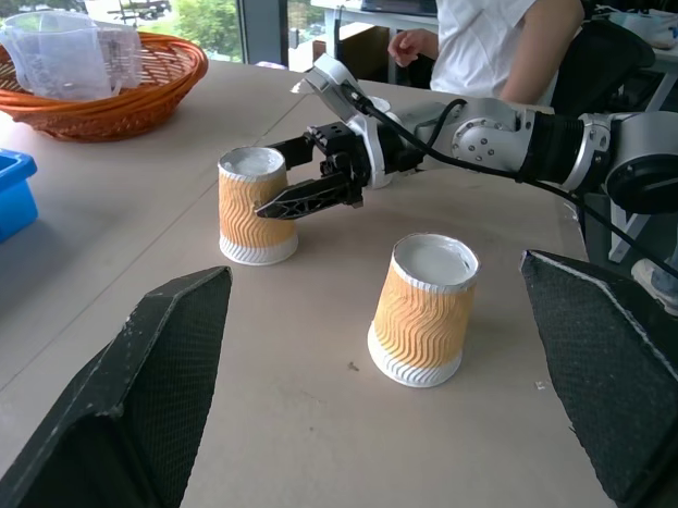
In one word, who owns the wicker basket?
Unknown

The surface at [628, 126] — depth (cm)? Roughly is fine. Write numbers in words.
thirty-four centimetres

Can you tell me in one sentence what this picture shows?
A robotic arm with a black gripper reaches toward one of two upside-down paper cups on a table, while a person in a white top is partly visible behind it.

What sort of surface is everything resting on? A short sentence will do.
The objects are on a flat, greyish-beige tabletop.

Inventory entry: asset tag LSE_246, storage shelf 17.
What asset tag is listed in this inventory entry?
LSE_246

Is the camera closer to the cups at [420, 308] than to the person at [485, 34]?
yes

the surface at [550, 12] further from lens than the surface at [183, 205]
yes

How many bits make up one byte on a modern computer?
Eight bits

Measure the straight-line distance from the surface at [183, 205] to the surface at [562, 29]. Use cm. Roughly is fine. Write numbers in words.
seventy-seven centimetres

